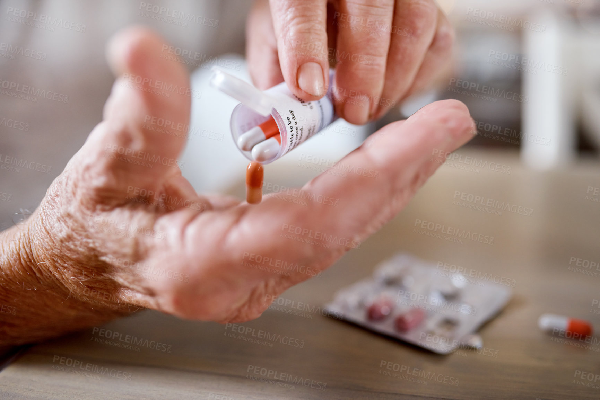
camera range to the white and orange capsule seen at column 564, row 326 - 24.5 cm.
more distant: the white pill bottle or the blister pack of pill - The blister pack of pill.
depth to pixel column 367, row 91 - 25.9 cm.
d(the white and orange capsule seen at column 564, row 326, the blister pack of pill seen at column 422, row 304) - 5.7 cm.
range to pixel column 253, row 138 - 22.1 cm.
